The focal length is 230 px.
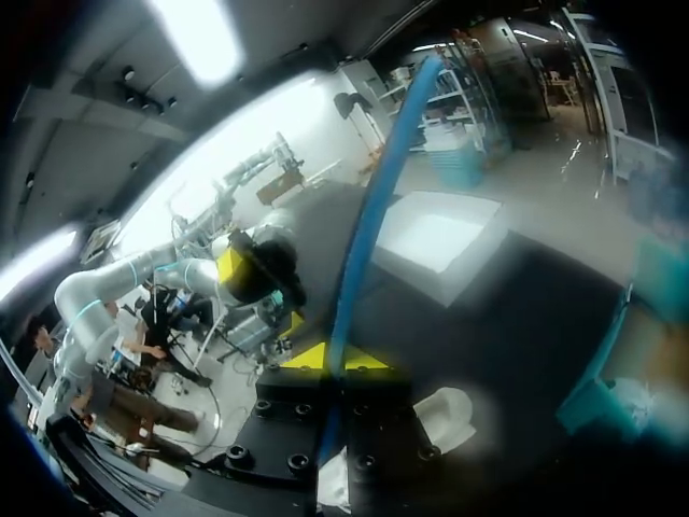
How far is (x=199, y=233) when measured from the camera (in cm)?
158.0

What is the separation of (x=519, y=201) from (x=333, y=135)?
374.3 cm

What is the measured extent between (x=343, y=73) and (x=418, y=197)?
479.5cm

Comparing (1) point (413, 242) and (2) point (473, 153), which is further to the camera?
(2) point (473, 153)

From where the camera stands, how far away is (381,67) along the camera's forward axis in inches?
139.49

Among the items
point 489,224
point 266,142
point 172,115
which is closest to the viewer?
point 489,224

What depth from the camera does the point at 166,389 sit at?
219.3cm

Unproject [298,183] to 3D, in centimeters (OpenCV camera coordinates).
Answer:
(-71.2, -142.2, 397.2)

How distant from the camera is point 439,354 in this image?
1.228 feet

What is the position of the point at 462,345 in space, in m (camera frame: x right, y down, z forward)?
(0.235, 0.158, 0.360)

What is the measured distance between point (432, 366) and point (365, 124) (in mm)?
5004

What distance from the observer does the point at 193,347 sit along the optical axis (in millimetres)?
2740

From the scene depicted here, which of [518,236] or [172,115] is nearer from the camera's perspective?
[518,236]

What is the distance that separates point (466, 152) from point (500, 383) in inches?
97.52

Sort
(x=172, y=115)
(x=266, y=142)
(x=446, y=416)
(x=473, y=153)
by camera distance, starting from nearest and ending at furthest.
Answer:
(x=446, y=416) → (x=266, y=142) → (x=473, y=153) → (x=172, y=115)

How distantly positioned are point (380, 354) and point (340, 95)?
15.905 feet

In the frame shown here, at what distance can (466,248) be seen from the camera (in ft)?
1.367

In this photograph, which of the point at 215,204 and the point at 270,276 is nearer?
the point at 270,276

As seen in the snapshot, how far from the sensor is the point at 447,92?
2.326 metres

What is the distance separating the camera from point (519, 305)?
33.6 centimetres

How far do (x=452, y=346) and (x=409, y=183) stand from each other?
3246 mm

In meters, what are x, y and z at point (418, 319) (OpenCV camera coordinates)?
(0.178, 0.128, 0.468)

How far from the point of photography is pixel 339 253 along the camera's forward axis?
897mm
